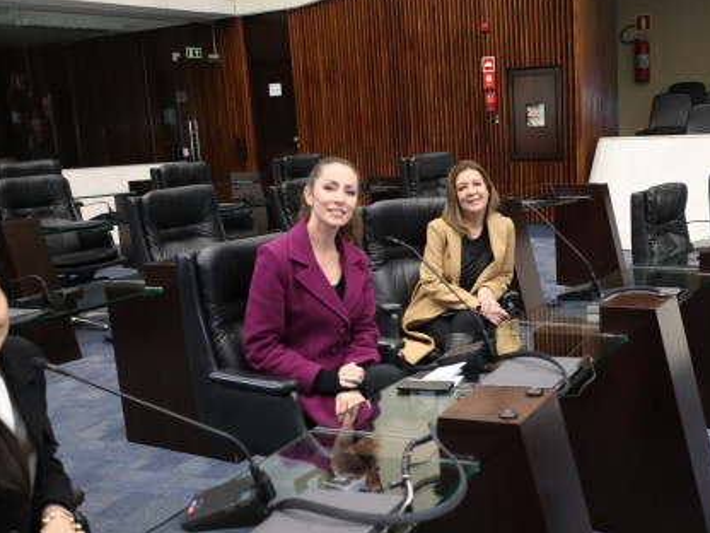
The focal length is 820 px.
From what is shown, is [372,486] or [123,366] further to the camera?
[123,366]

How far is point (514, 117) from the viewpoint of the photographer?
888 centimetres

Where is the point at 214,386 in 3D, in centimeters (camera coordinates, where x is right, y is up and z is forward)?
(-46, -41, 282)

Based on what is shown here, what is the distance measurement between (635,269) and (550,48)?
18.5ft

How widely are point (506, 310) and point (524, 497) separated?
220cm

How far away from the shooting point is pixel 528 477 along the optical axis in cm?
144

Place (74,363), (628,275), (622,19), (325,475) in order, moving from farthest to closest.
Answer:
(622,19) > (74,363) > (628,275) > (325,475)

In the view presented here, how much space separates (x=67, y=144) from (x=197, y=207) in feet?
23.7

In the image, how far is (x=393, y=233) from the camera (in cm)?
380

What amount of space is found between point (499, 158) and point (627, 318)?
6.85 meters

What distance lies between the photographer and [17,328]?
3.19 m

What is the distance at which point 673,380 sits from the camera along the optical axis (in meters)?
2.32

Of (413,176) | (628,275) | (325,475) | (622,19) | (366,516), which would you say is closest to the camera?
(366,516)

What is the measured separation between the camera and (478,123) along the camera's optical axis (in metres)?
9.25

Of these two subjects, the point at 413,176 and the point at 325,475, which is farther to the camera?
the point at 413,176

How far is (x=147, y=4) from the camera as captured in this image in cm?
1034

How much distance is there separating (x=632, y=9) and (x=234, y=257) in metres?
8.99

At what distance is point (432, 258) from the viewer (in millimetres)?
3620

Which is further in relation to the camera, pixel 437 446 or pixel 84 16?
pixel 84 16

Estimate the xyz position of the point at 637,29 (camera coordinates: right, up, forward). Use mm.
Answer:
(3617, 3022, 10322)

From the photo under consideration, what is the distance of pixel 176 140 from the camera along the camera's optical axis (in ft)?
39.0

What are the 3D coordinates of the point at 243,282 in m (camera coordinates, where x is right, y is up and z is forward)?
(-0.39, -0.06, 3.02)

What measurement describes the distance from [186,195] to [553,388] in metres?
3.17
